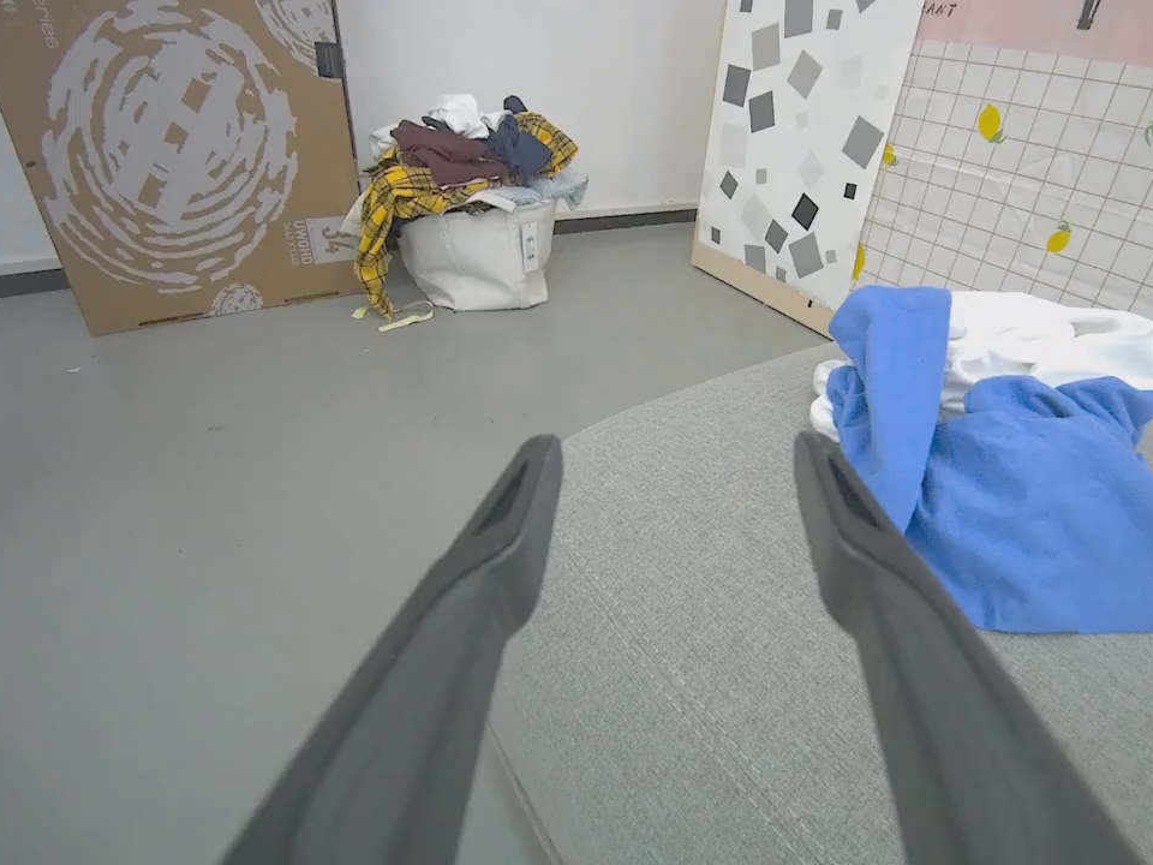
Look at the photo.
To get to the laundry basket seen at (x=472, y=254), must the blue garment seen at (x=1065, y=548) move right or left in the picture?
Answer: left
With respect to the laundry basket seen at (x=472, y=254), does the blue garment seen at (x=1065, y=548) appear down or up in the frame?
Answer: down
When the laundry basket seen at (x=472, y=254) is moved over to the blue garment seen at (x=1065, y=548), does it end up farther from the camera or closer to it?
Answer: closer
Based on the image, is the laundry basket seen at (x=472, y=254) more than 4 inches across?
Answer: Yep.
